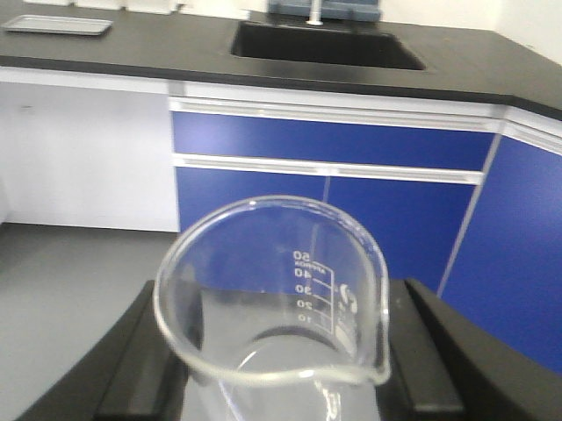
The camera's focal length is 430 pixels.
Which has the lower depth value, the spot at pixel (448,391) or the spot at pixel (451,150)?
The spot at pixel (448,391).

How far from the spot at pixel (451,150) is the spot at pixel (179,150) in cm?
67.1 centimeters.

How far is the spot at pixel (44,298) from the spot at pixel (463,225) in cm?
124.6 centimeters.

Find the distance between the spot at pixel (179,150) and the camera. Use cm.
107.7 centimeters.

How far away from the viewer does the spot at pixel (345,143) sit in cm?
106.3 centimeters.

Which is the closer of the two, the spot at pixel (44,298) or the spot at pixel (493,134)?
The spot at pixel (493,134).

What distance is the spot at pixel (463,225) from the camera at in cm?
117.8 centimeters.

